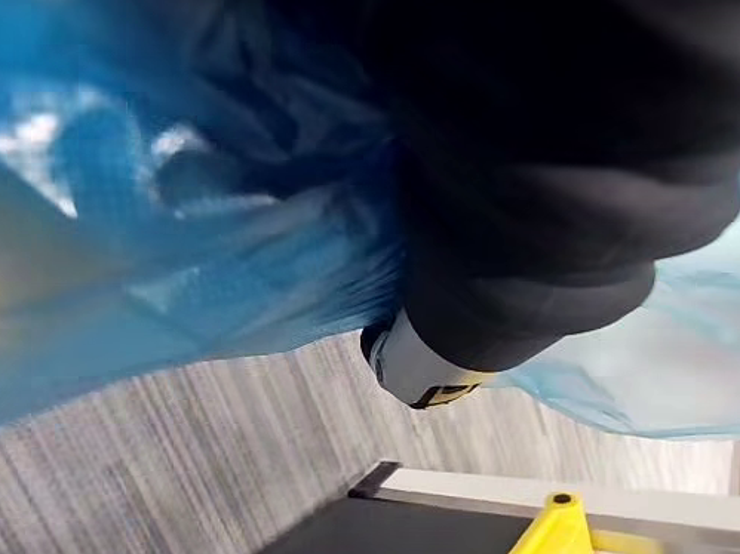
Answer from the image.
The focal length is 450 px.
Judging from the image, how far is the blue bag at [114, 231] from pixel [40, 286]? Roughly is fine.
0.05 metres
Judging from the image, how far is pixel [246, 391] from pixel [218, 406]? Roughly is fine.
0.05 metres
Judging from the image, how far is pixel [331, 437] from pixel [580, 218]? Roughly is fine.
0.79 metres
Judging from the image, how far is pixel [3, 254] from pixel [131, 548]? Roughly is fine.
0.61 metres
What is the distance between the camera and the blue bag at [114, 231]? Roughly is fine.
0.10 metres
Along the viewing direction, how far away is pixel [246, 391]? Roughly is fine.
0.72 metres
